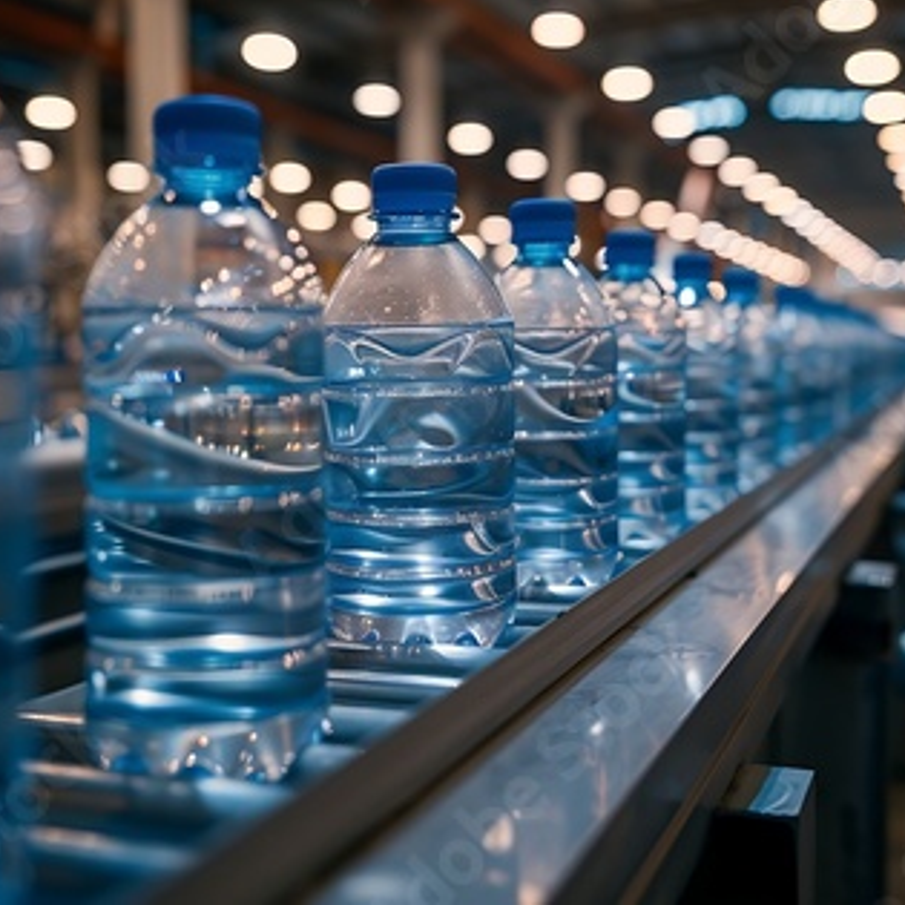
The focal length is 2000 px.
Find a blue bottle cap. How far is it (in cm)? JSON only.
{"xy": [208, 133], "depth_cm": 57.1}
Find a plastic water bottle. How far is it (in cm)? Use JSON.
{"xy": [205, 469], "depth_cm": 61.7}
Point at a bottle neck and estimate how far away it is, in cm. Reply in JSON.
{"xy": [208, 185], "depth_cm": 59.3}
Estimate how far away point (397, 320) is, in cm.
76.6
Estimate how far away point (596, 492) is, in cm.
83.4
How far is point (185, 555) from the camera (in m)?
0.61
